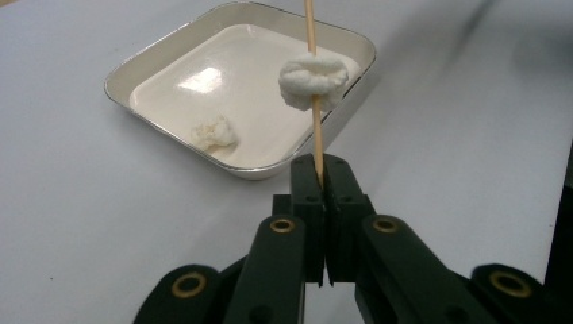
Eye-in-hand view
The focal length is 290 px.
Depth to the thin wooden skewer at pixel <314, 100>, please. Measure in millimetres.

101 millimetres

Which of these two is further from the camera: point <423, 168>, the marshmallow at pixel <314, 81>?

point <423, 168>

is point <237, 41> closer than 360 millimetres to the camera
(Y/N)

Y

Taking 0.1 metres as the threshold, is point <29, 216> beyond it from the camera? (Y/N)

Y

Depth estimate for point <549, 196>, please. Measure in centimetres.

15.3 centimetres

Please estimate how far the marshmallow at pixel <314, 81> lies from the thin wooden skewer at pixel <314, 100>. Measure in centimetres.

0.7 centimetres

